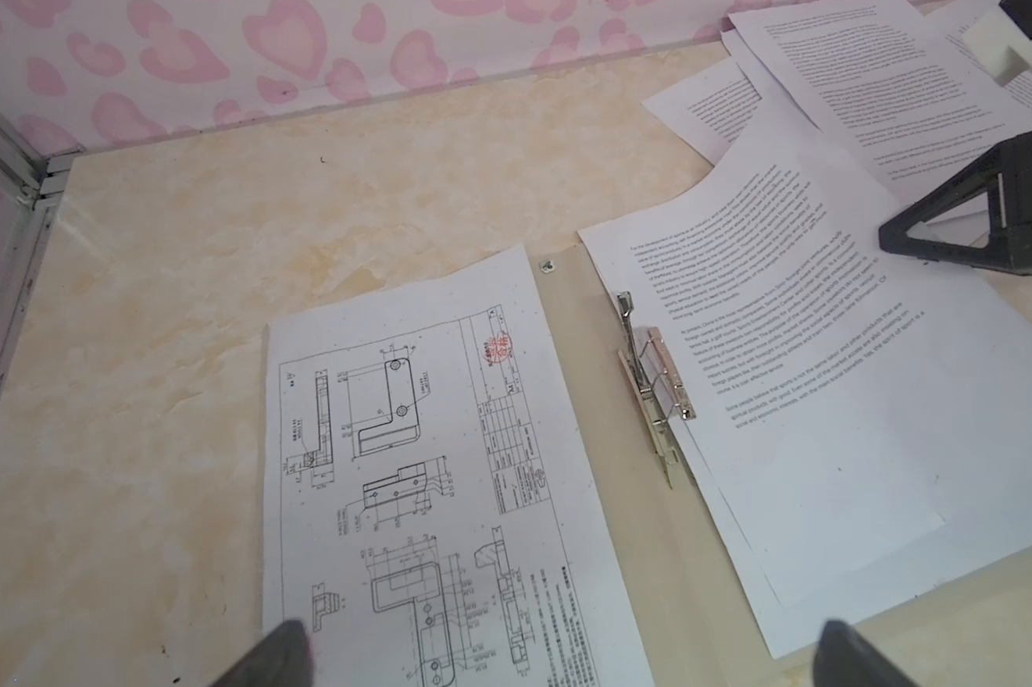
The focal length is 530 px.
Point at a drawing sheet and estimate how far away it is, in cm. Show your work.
Pixel: (438, 549)
Edges: (263, 573), (591, 476)
Apparent size = sqrt((591 - 263)**2 + (573 - 476)**2) = 342 px
Real size ~ 20.9 cm
Depth = focal length * real size / apparent size = 530 * 20.9 / 342 = 32.4 cm
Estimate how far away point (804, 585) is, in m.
0.312
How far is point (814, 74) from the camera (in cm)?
55.3
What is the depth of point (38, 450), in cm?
36.4
